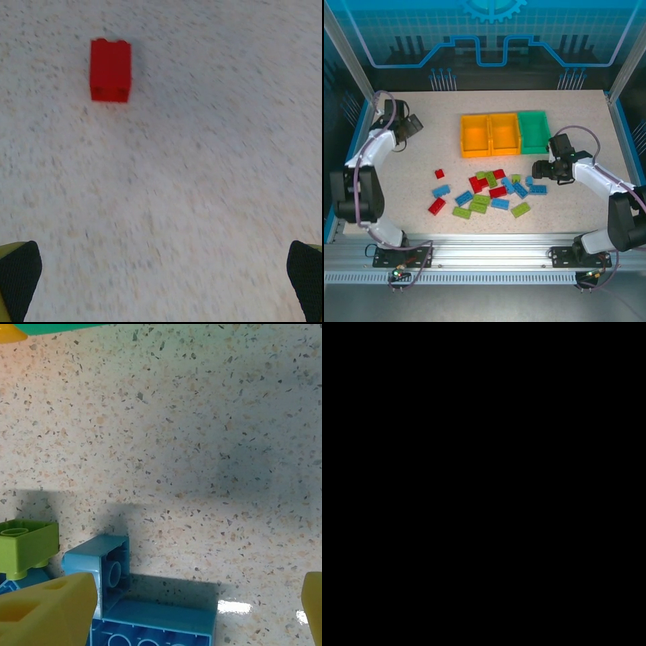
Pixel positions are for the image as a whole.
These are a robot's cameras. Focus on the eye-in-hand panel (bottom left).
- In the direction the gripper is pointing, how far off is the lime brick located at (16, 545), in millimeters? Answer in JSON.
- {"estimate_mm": 35}
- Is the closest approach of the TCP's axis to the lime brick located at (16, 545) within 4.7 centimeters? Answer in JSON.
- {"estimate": false}
